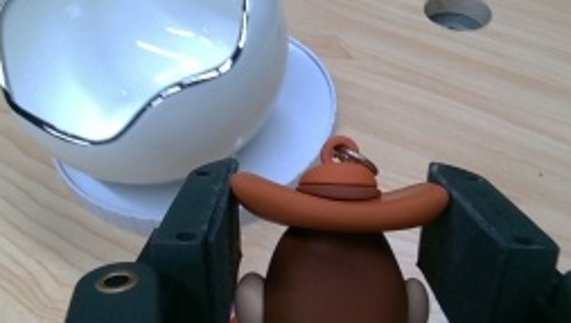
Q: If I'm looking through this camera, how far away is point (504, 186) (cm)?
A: Somewhere near 26.3 centimetres.
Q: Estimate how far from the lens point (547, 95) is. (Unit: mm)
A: The depth is 307 millimetres.
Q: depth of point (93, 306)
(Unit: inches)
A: It's roughly 2.5 inches from the lens.
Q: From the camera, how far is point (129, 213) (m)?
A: I'd estimate 0.244 metres.
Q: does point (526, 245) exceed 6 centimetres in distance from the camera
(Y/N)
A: Y.
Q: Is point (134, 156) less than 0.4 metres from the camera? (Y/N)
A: Y.
